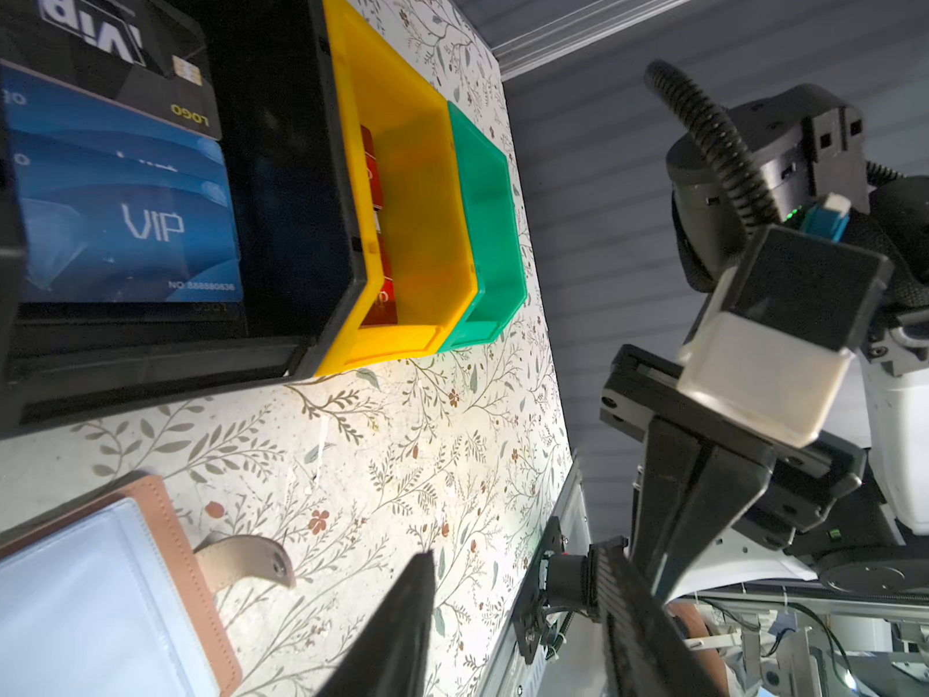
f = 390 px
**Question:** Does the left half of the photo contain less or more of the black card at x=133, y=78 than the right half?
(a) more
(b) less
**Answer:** a

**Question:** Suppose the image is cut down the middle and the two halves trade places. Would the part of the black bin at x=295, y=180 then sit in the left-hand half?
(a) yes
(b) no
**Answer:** b

